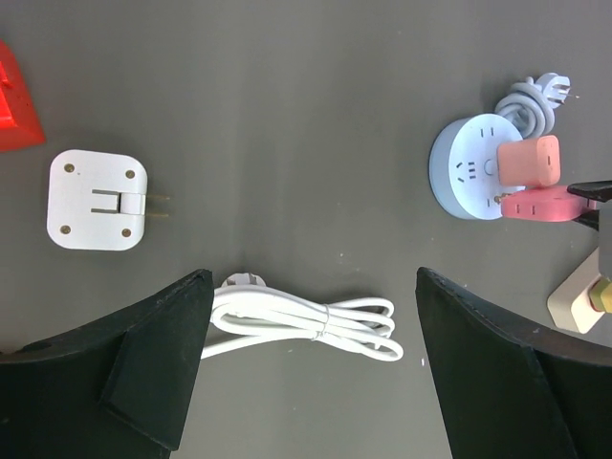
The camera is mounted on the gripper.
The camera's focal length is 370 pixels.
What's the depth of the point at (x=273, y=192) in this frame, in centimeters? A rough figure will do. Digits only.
31
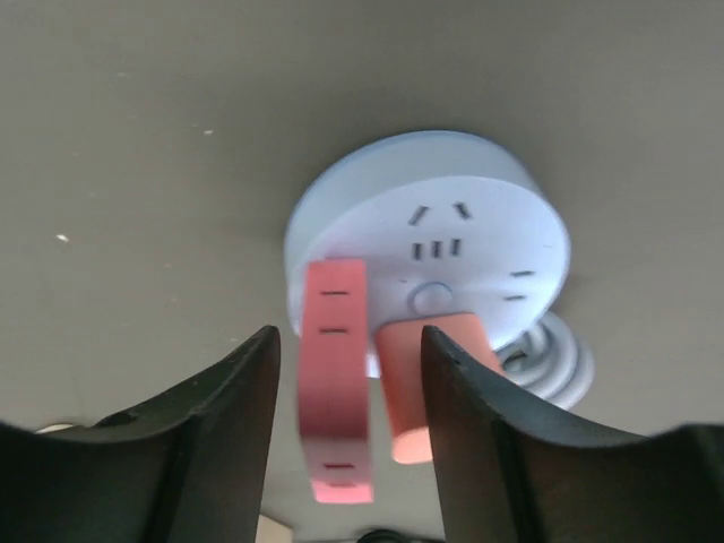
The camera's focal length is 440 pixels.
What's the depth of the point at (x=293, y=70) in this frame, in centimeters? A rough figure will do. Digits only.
12
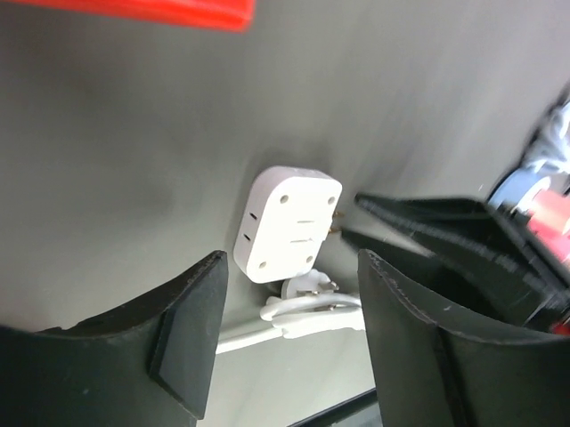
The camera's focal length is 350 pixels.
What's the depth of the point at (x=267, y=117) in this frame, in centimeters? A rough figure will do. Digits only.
17
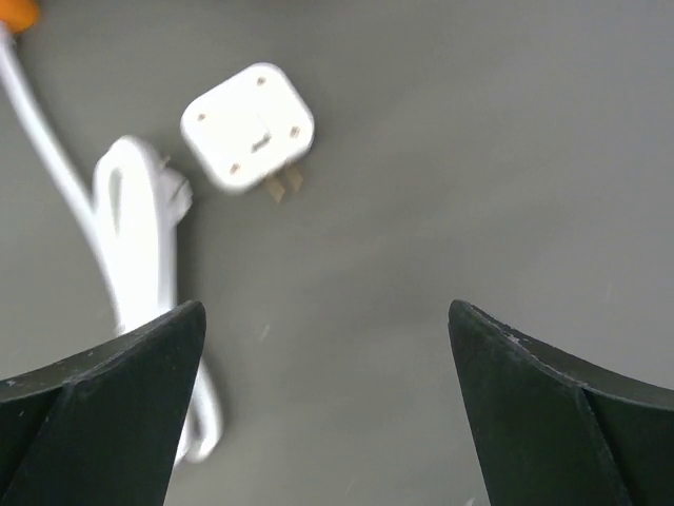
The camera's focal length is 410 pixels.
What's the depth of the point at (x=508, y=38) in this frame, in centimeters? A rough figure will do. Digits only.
26
